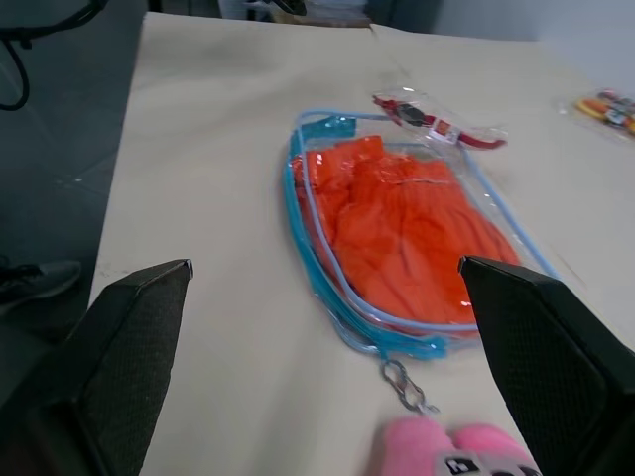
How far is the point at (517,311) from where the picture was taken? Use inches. ~3.0 in
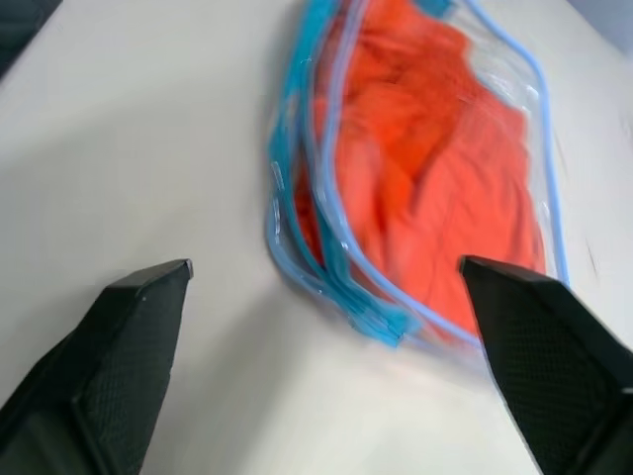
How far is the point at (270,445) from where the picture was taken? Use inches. ~5.0 in
